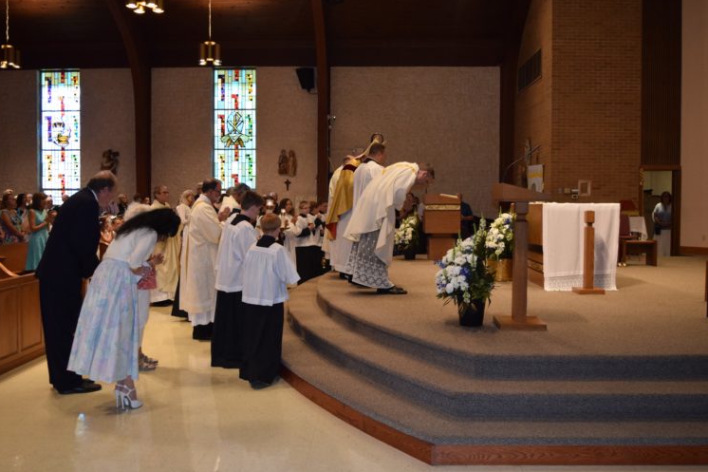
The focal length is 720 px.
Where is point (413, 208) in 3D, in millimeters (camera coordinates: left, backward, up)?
(-1008, -12271, 467)

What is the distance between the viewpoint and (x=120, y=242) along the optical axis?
487cm

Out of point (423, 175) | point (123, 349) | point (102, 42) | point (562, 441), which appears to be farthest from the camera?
point (102, 42)

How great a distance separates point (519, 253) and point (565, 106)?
7.99m

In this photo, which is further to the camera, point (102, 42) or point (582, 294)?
point (102, 42)

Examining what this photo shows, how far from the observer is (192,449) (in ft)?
13.8

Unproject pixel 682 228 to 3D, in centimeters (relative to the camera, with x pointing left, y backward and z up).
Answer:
(-643, -1414, 15)

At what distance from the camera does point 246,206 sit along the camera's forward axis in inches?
234

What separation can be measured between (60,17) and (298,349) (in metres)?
12.2

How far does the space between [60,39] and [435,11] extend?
8.39 m

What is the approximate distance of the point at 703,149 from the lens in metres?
13.7

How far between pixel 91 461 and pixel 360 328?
8.03 feet

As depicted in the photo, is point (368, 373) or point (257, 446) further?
point (368, 373)

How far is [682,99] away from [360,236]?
9713 mm

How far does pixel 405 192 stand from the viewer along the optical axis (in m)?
6.81

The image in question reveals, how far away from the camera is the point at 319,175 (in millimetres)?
15798

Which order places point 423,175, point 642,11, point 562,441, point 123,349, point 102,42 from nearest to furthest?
point 562,441, point 123,349, point 423,175, point 642,11, point 102,42

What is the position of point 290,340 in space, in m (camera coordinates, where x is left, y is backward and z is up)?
(0.59, -6.75, -0.98)

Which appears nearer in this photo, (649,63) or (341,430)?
(341,430)

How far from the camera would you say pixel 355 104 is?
16213 millimetres

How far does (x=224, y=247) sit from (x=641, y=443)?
3527mm

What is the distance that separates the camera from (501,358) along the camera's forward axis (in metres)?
4.50

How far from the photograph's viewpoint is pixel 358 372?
5274 millimetres
